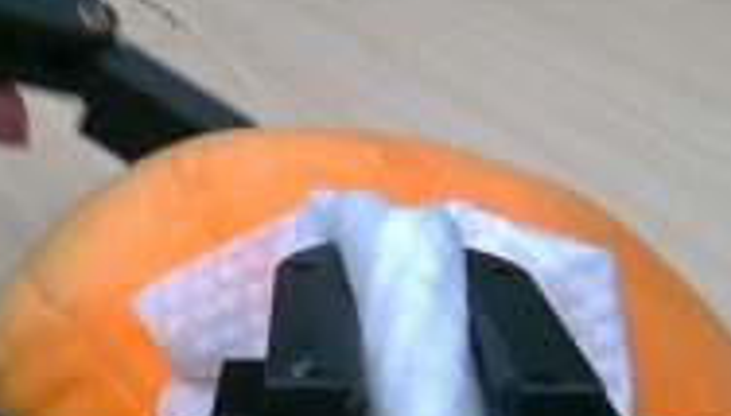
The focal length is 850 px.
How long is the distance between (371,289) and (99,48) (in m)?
0.093

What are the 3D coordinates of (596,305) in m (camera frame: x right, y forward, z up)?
(0.030, 0.111, -0.013)

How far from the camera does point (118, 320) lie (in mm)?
107

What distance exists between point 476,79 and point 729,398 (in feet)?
0.884

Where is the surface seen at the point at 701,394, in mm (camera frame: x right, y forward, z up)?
(44, 112, -25)

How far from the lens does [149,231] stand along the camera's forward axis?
0.119 meters

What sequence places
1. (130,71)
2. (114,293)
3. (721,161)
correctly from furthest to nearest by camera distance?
(721,161) → (130,71) → (114,293)

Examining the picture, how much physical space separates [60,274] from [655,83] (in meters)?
0.318

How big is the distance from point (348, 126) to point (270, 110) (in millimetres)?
33

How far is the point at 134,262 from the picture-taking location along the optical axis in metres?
0.114

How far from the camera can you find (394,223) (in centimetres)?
9.7

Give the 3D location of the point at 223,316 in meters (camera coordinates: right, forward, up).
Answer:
(-0.018, 0.105, -0.014)

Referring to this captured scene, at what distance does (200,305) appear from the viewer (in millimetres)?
106

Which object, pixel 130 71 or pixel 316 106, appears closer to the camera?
pixel 130 71

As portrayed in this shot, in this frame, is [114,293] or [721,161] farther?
[721,161]

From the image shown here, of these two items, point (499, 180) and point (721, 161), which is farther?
point (721, 161)

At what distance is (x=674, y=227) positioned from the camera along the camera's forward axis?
303 mm

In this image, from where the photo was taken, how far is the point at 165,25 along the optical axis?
39.4cm

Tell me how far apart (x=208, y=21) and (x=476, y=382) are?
1.125ft

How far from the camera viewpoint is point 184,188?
0.125 meters

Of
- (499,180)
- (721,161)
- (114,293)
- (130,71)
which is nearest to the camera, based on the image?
(114,293)

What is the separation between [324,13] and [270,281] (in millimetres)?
318

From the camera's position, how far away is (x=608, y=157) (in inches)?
13.14
